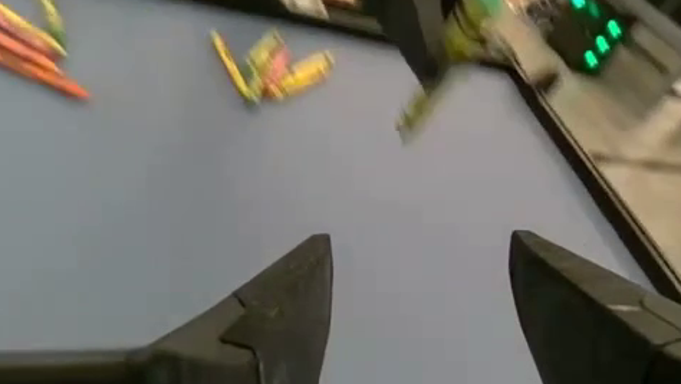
1. If you stretched a string from the spot at pixel (346, 163) straight to the spot at pixel (654, 104), how long would it be?
135.5 in
2. If you stretched a string from the spot at pixel (365, 312) straight to the spot at pixel (223, 206), how long would it be?
4.9 in
3. If you stretched a string from the spot at pixel (573, 309) straight to the spot at pixel (345, 38), how long would it be?
21.5 in
4. farther from camera: the spot at pixel (573, 309) or the spot at pixel (365, 312)?
the spot at pixel (365, 312)
